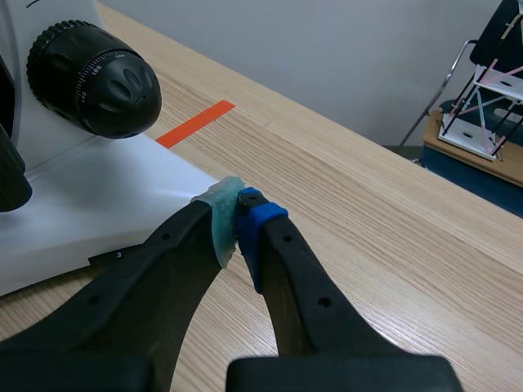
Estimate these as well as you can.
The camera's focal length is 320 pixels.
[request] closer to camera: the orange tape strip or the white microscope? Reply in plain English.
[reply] It's the white microscope.
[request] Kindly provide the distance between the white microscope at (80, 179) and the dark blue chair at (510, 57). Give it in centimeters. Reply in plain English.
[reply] Best guess: 98.5 cm.
